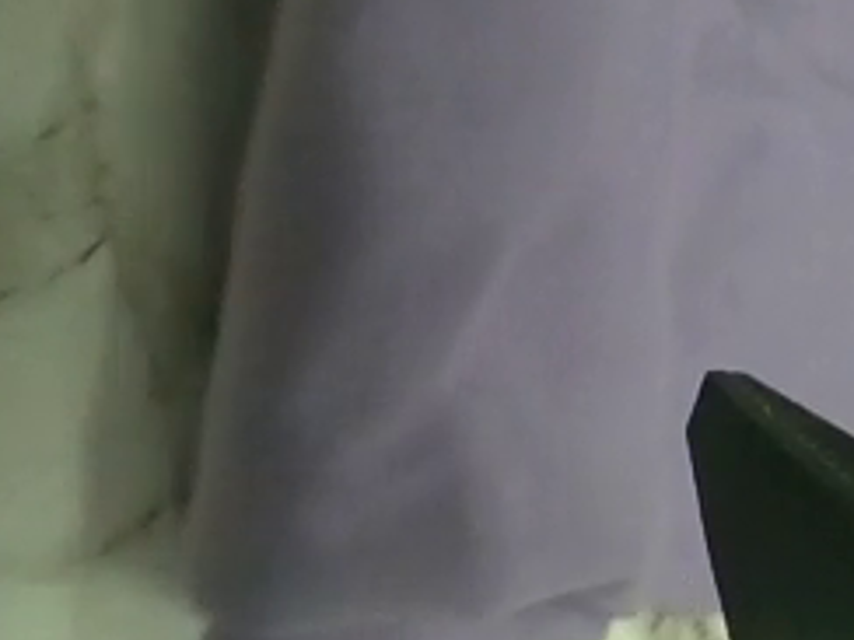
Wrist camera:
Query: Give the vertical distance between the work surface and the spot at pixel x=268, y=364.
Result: 31 mm
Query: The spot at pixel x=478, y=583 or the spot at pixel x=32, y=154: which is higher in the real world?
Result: the spot at pixel x=478, y=583
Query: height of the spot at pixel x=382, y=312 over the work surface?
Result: 40 mm
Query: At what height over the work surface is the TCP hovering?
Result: 66 mm
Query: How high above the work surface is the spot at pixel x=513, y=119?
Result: 44 mm
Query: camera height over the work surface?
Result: 200 mm
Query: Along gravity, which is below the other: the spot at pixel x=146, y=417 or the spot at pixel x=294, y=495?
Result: the spot at pixel x=146, y=417
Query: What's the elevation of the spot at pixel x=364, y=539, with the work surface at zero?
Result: 33 mm
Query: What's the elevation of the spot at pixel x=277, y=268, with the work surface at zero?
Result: 33 mm
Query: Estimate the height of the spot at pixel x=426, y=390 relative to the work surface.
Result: 40 mm
